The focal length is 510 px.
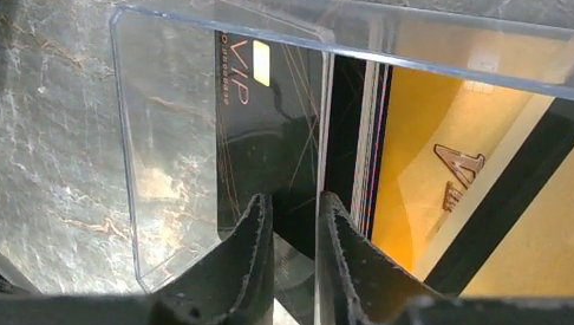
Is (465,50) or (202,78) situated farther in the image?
(202,78)

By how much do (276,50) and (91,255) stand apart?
0.208 metres

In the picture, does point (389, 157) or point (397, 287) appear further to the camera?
point (389, 157)

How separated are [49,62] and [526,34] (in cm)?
22.7

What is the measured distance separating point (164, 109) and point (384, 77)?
11.3 cm

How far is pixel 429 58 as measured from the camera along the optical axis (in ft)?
0.467

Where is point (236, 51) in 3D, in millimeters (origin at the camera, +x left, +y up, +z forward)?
(17, 37, 170)

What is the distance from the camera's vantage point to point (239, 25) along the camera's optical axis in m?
0.170

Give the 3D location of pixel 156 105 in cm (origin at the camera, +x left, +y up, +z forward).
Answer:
(5.9, 2.6, 23.2)

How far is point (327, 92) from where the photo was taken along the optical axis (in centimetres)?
15.4

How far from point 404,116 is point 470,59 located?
0.028 metres

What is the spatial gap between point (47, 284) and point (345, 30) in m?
0.295

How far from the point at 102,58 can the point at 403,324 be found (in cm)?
23.1

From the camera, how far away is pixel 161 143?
23.9 cm

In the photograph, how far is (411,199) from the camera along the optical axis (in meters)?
0.170

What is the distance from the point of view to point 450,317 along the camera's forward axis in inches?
1.30

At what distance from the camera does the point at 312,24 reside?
16.1 centimetres

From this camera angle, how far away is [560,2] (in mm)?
131

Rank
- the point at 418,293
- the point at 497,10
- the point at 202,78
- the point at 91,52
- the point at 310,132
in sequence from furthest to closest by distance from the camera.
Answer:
1. the point at 91,52
2. the point at 202,78
3. the point at 310,132
4. the point at 497,10
5. the point at 418,293

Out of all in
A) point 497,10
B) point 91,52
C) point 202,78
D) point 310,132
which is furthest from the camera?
point 91,52

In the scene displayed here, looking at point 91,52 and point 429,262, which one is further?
point 91,52

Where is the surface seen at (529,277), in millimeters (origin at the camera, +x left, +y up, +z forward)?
(-76, -36, 157)

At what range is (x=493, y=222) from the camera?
0.513ft
